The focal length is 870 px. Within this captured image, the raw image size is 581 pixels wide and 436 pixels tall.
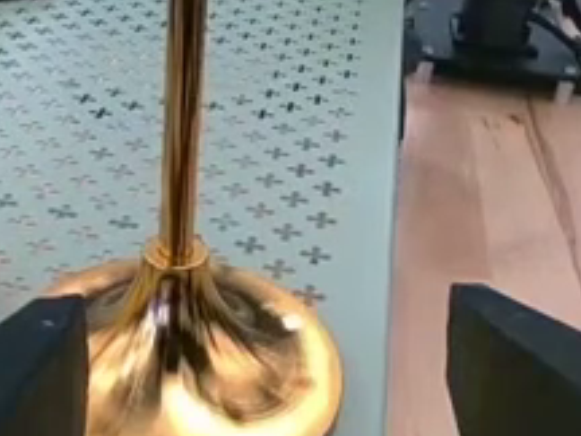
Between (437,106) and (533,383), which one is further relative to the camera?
(437,106)

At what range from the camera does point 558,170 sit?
59.5cm

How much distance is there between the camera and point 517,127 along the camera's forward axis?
63.8cm

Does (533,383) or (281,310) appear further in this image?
(281,310)

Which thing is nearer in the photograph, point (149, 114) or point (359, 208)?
point (359, 208)

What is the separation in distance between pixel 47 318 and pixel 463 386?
0.048 meters

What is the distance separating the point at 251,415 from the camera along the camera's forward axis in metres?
0.155

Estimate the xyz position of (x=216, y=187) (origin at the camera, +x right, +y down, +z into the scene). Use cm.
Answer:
(-2.0, -0.8, 23.3)

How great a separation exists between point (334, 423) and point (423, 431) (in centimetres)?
22.6

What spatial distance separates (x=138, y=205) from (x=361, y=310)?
6.4 centimetres

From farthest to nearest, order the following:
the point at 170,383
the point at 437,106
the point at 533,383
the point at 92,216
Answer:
the point at 437,106 > the point at 92,216 > the point at 170,383 > the point at 533,383

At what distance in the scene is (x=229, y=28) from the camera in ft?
1.086

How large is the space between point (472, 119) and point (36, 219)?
47.5 cm

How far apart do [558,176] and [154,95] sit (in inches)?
14.86

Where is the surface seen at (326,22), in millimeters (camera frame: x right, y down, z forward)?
(13, -78, 346)

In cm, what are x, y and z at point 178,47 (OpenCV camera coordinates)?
(-1.8, -2.7, 13.7)

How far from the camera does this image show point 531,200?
55.6 cm

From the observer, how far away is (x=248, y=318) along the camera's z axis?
170mm

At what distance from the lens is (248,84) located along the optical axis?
29.1 centimetres

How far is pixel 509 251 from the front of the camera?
50.6 cm

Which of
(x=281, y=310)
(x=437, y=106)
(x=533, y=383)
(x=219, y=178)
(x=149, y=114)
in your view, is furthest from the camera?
(x=437, y=106)

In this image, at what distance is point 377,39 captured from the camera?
13.34 inches
